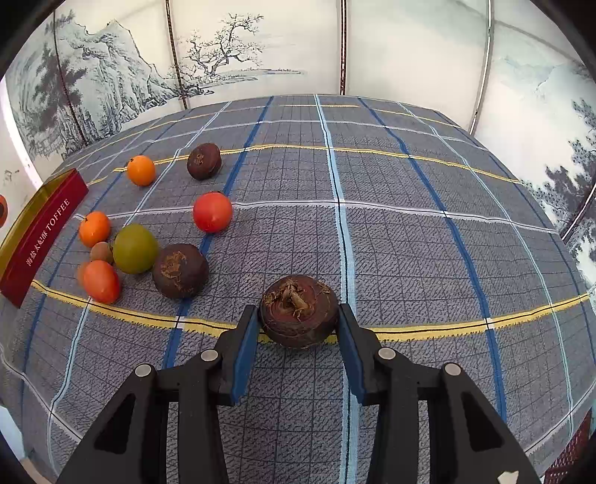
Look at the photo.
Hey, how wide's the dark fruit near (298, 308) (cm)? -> 3.8 centimetres
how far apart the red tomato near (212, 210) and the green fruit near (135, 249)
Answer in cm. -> 6.4 centimetres
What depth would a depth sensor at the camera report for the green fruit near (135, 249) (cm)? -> 13.1 centimetres
